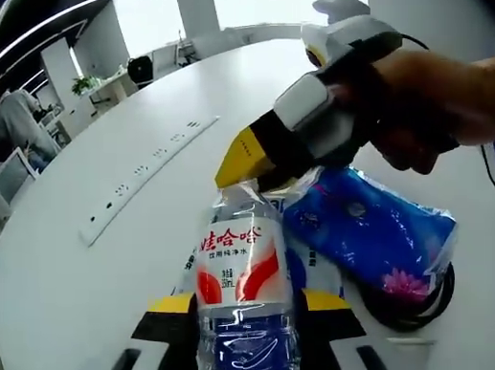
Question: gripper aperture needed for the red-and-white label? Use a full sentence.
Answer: To fit around the red-and-white label, the fingers should spread 4.6 centimeters.

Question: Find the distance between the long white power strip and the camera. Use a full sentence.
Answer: Relative to the camera, the long white power strip sits at a depth of 23.0 centimeters.

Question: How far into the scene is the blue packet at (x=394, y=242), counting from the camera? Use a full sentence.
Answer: The range from the camera to the blue packet at (x=394, y=242) is 11.4 centimeters.

